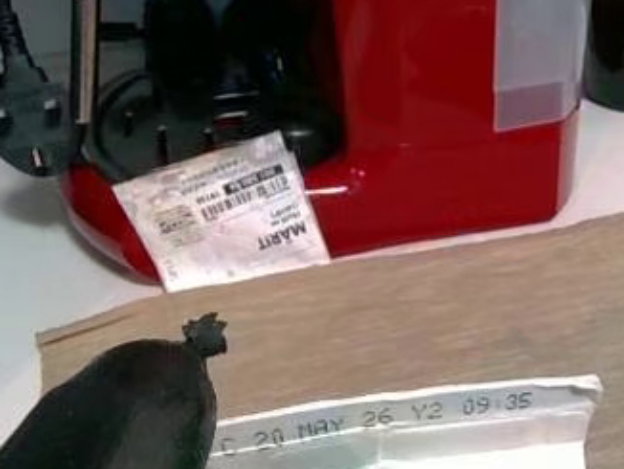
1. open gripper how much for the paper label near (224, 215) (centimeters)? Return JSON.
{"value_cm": 7}
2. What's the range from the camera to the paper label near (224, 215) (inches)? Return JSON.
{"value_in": 13}
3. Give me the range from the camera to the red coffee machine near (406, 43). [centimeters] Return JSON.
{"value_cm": 33}
